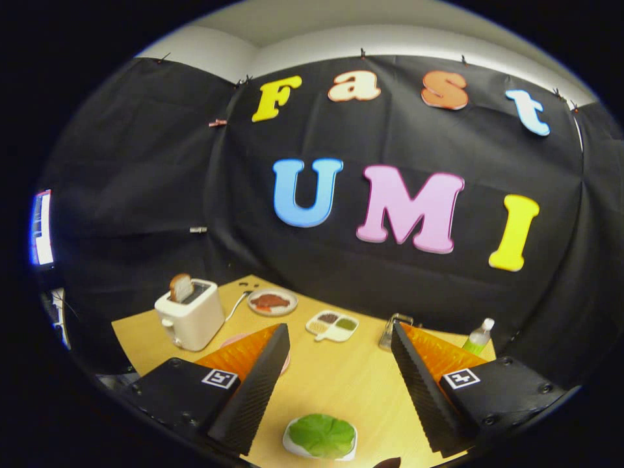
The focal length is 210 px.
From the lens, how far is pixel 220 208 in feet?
3.649

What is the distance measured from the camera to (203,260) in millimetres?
1114

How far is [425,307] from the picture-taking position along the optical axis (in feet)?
2.116

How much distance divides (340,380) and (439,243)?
0.560 meters

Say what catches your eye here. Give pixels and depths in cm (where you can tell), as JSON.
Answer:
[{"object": "white divided dish", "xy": [333, 325], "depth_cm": 62.8}, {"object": "wooden table", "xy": [340, 383], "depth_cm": 38.9}, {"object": "pink plate", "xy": [234, 339]}, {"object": "small green bottle", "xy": [478, 337], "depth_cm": 33.1}, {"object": "small white tray", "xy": [292, 446]}, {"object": "white toaster", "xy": [189, 319], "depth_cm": 41.4}]

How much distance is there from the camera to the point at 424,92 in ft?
1.808

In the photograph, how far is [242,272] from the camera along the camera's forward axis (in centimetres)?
110.8

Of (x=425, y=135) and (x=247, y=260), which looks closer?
(x=425, y=135)

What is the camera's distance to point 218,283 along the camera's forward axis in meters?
1.138

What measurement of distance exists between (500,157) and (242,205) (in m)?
1.135

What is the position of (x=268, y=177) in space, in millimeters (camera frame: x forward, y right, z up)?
(928, -203, 295)

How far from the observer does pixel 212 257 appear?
113.8cm

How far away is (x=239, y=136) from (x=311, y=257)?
0.849m

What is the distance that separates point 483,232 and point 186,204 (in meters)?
1.333

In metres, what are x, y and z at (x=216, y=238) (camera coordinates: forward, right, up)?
(1.121, -0.541, -0.026)

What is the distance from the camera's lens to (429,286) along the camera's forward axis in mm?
634

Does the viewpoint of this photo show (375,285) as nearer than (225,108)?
Yes

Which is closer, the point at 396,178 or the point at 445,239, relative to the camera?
the point at 445,239
